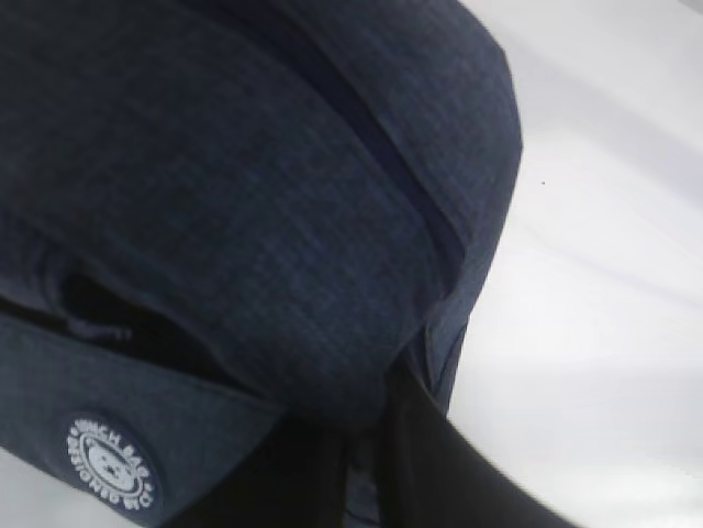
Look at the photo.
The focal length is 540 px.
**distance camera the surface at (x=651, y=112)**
About 45.8 centimeters from the camera.

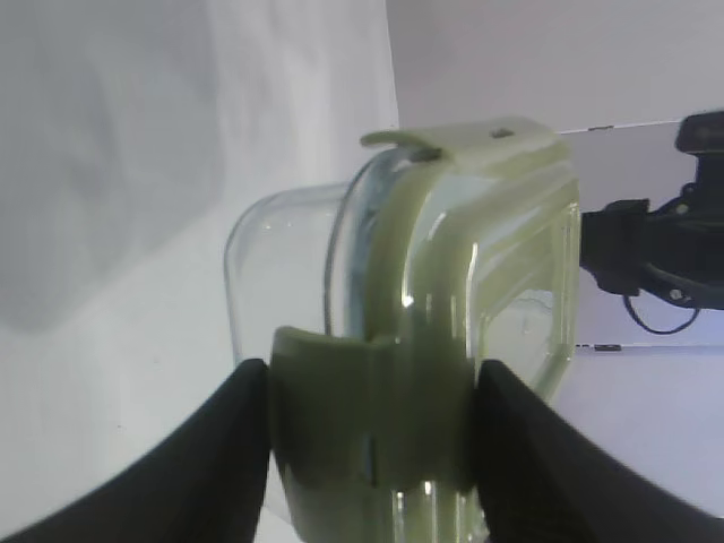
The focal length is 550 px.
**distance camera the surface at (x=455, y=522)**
About 10.6 centimeters from the camera.

